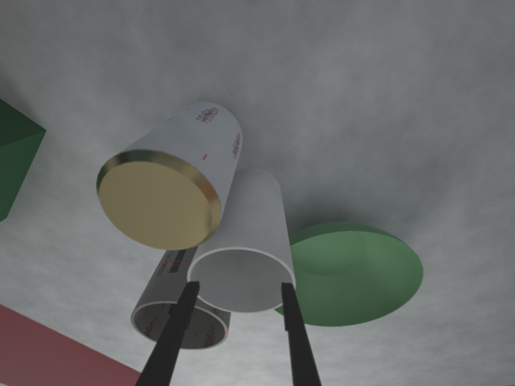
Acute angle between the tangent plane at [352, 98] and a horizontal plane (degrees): 0 deg
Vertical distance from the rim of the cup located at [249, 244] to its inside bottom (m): 0.115 meters
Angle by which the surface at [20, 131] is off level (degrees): 90 deg
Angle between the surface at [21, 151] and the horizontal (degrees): 90 deg
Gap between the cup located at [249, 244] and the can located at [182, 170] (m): 0.007 meters
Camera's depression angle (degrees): 57 deg
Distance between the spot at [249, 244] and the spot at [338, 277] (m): 0.231 meters
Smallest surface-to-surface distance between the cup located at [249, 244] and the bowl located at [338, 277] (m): 0.009 meters
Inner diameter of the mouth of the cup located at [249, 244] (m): 0.072 meters
